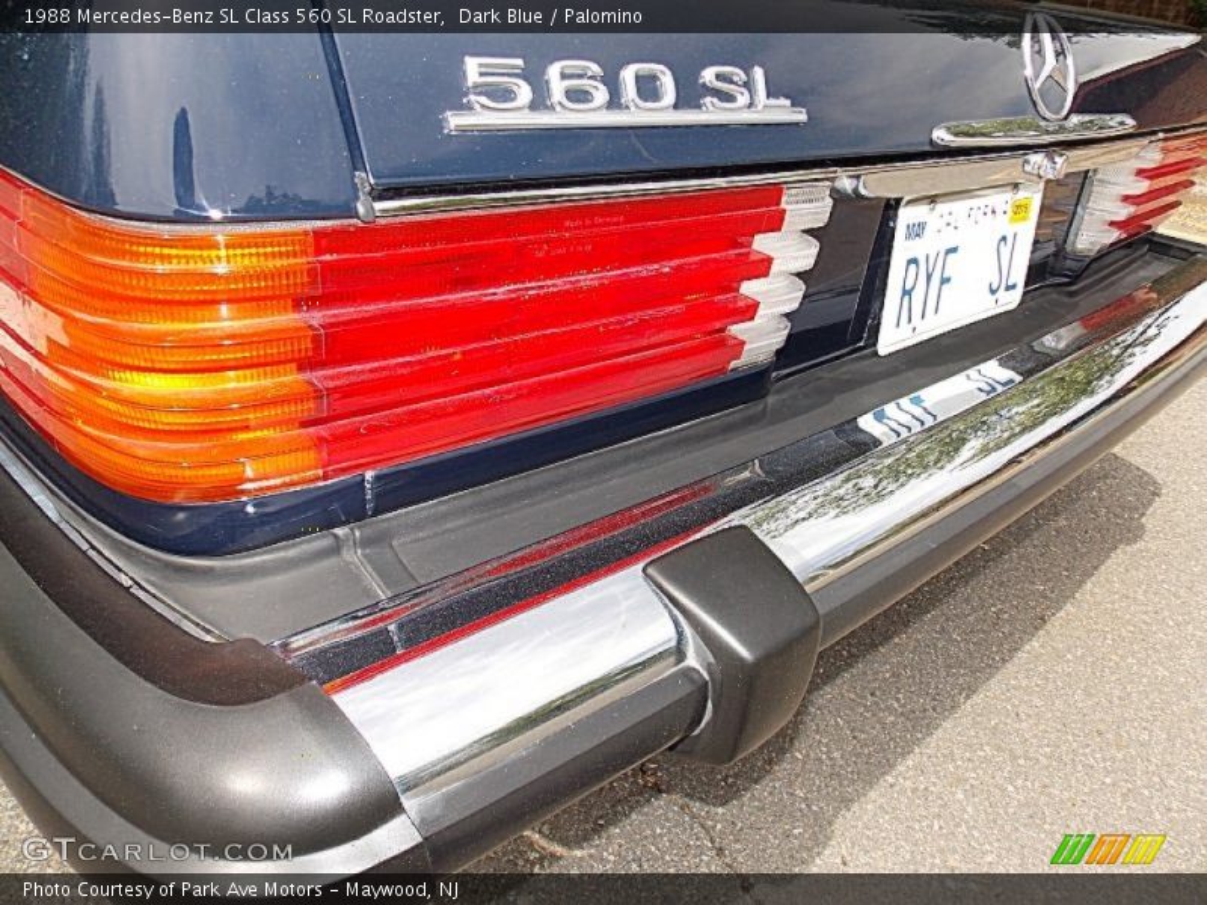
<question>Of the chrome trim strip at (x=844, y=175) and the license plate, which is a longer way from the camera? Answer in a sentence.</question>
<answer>From the camera's viewpoint, the farther of the chrome trim strip at (x=844, y=175) and the license plate is the license plate.</answer>
